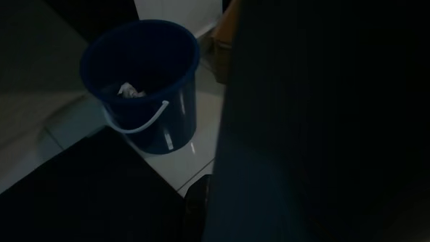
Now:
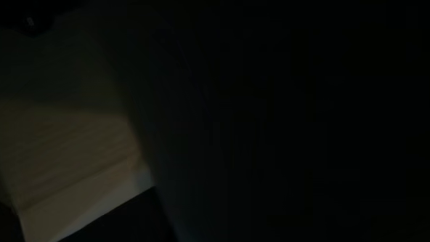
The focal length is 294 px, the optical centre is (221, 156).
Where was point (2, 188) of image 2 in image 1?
out of view
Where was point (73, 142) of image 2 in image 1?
out of view
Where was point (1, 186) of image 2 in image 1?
out of view
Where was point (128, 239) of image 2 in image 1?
[27, 213]
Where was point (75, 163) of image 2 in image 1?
out of view
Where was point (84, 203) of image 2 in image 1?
out of view
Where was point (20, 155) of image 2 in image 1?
out of view
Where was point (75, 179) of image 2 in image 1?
out of view
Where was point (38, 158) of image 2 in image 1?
out of view
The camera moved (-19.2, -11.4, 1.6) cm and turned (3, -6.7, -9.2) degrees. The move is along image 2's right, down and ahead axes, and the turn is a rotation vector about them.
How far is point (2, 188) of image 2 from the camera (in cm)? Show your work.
Same point in image 1: out of view, so can't triangulate
Depth ≈ 93.3 cm
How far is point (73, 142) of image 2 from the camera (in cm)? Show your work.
Same point in image 1: out of view, so can't triangulate
Depth ≈ 102.6 cm
